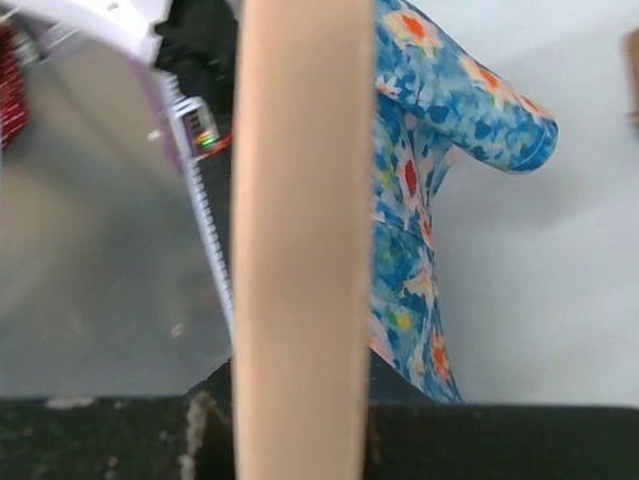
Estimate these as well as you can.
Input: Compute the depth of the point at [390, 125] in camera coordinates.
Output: About 10.7 inches
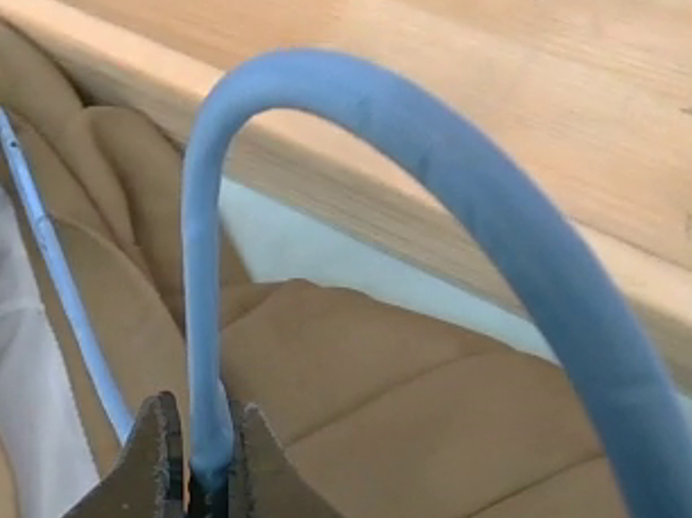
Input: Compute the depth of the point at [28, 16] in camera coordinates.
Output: About 12.5 inches
